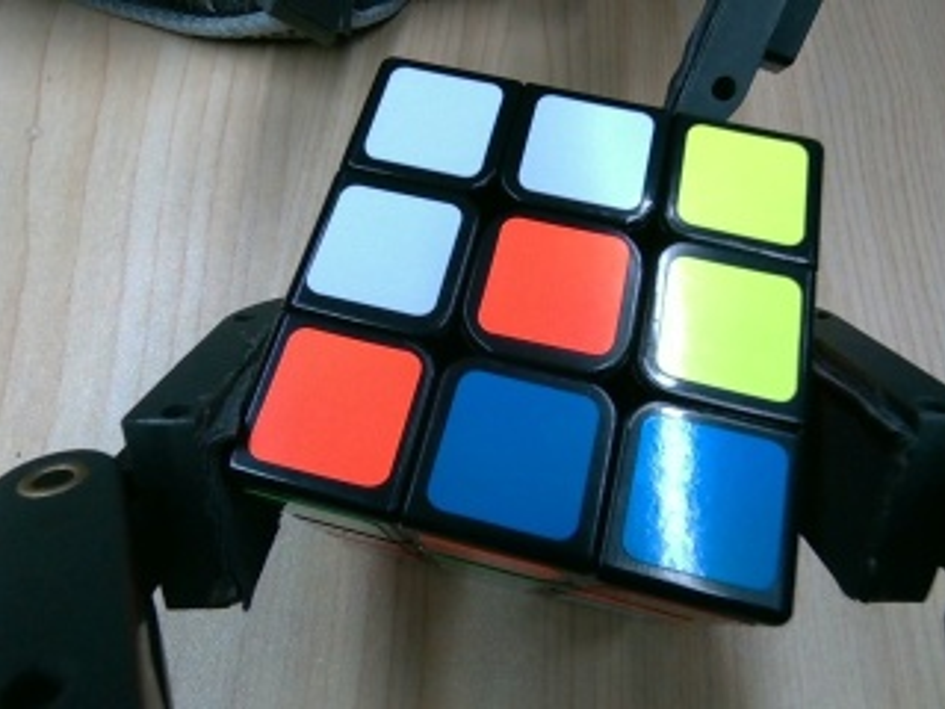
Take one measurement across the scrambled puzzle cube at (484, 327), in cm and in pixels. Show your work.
Physical size ≈ 5.1 cm
Edges: (295, 290), (804, 392)
Apparent size = sqrt((804 - 295)^2 + (392 - 290)^2) = 519 px
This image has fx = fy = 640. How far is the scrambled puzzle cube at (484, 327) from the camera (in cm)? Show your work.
Depth = focal length * physical size / apparent size = 640 * 5.1 / 519 = 6.3 cm
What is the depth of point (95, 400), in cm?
12.3
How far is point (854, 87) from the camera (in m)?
0.156
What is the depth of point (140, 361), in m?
0.126
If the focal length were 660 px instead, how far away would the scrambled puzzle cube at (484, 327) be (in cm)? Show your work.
Depth = focal length * physical size / apparent size = 660 * 5.1 / 519 = 6.5 cm
